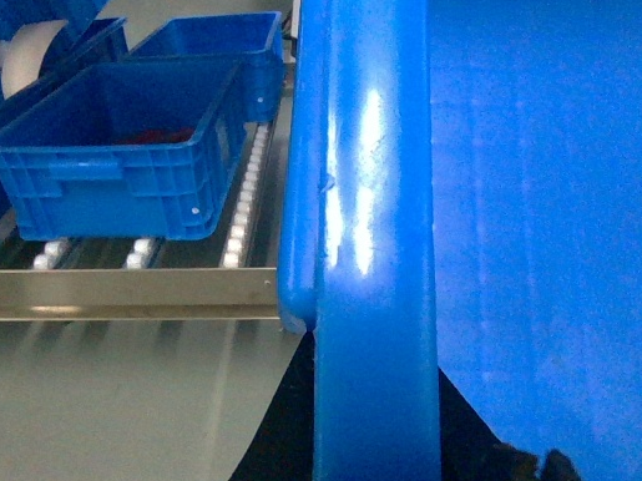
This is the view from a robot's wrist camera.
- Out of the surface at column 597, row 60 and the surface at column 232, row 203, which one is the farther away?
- Looks like the surface at column 232, row 203.
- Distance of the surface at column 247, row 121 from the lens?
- Looks like 1053 millimeters.
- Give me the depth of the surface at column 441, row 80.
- 252 millimeters.
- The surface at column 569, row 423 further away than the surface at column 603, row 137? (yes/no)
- no
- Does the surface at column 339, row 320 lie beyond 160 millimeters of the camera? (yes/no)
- no
